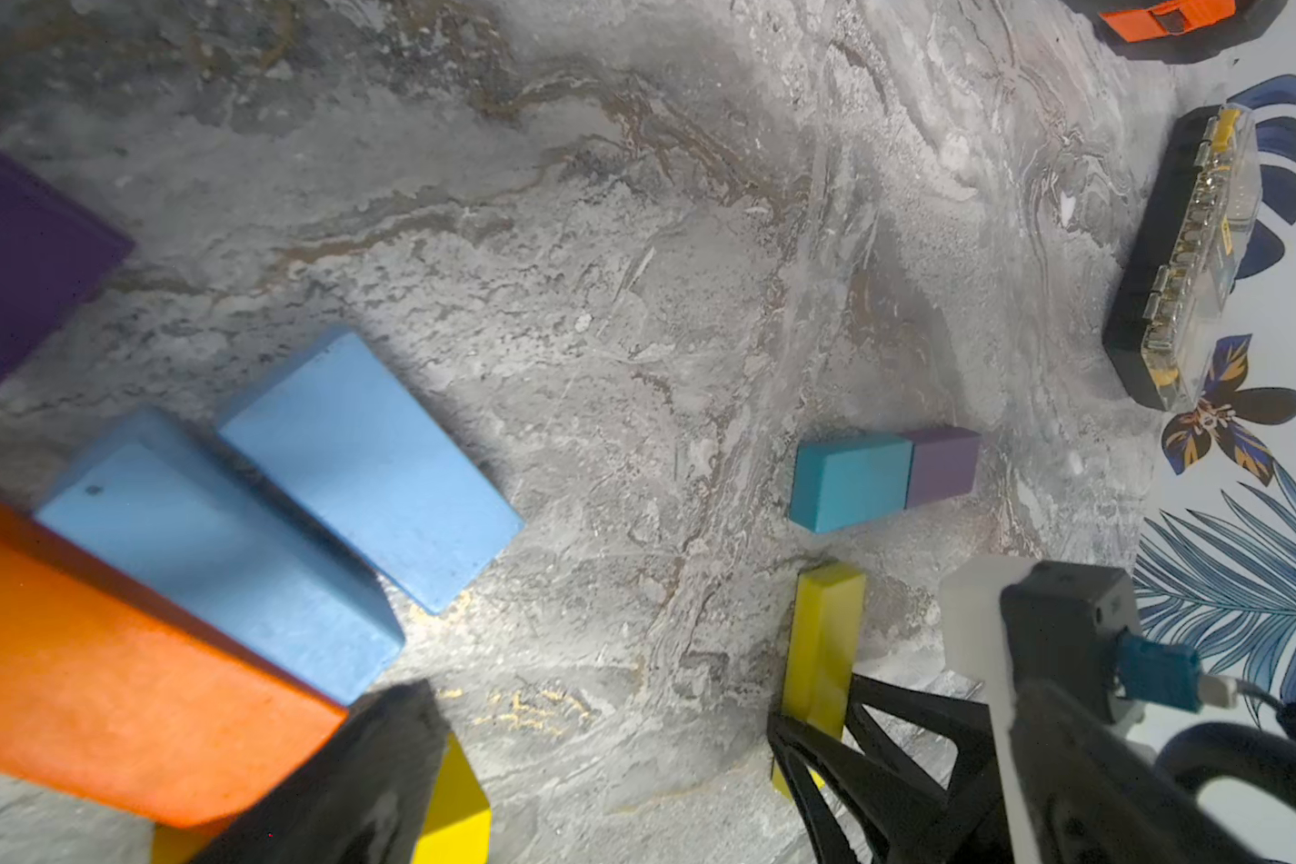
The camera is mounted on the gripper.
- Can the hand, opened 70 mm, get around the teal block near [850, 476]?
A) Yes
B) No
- A)
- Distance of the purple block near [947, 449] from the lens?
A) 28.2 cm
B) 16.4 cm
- A)
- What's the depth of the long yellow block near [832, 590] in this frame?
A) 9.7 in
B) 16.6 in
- A)
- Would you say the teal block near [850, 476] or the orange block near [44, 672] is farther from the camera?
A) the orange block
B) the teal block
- B)
